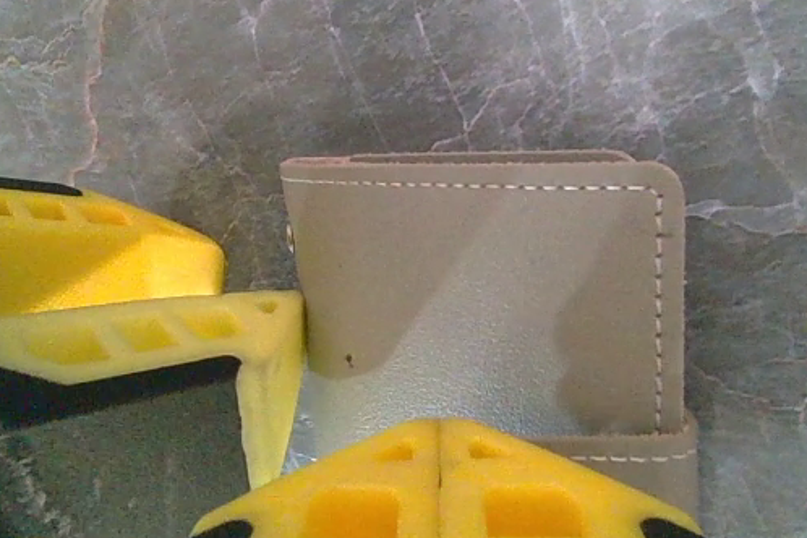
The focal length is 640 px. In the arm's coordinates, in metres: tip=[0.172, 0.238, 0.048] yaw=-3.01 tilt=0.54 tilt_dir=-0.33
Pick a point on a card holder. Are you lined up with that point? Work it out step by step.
Card holder: pixel (485, 297)
Where the gripper would land: (485, 404)
Offset right in the picture ≈ 0.001 m
Offset up in the picture ≈ 0.019 m
Picture right, in the arm's axes = (cos(yaw), sin(yaw)) = (cos(-3.01), sin(-3.01)) = (-0.991, -0.131)
Picture up, in the arm's axes = (-sin(yaw), cos(yaw)) = (0.131, -0.991)
Move = offset right · picture right + offset up · picture up = 0.001 · (-0.991, -0.131) + 0.019 · (0.131, -0.991) = (0.001, -0.019) m
New position = tip + move = (0.172, 0.238) + (0.001, -0.019) = (0.173, 0.219) m
Length of the move = √(0.001² + (-0.019)²) = 0.019 m
Lined up (within 0.02 m)? 0.019 < 0.02, so yes
